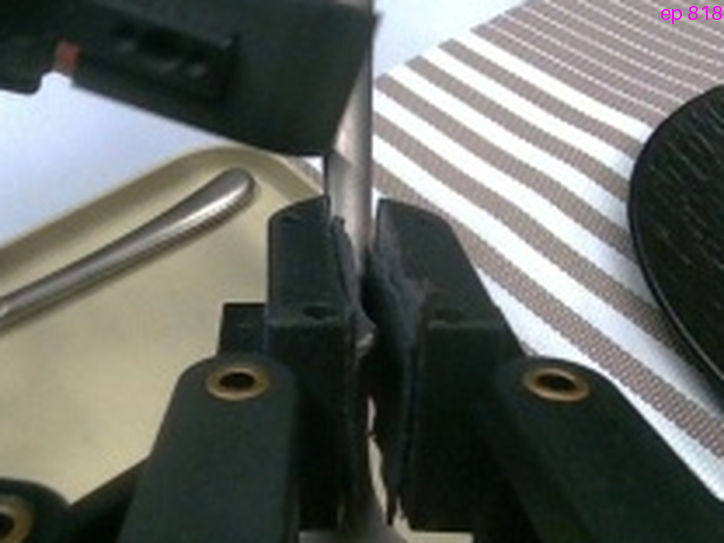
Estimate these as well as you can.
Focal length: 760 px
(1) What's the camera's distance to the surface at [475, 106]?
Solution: Depth: 34.4 cm.
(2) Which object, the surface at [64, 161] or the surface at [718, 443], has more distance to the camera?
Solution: The more distant is the surface at [64, 161].
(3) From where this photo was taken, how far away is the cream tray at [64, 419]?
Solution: Approximately 23.5 cm.
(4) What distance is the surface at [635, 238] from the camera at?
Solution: 26.1 cm.
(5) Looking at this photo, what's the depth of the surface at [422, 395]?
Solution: That's 7.8 cm.
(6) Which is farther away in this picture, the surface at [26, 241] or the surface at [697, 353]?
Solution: It's the surface at [26, 241].
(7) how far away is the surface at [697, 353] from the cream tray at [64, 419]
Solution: That's roughly 19.3 cm.
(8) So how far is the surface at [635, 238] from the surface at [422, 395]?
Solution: ~20.2 cm
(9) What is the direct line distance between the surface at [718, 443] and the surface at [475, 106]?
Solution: My estimate is 17.3 cm.
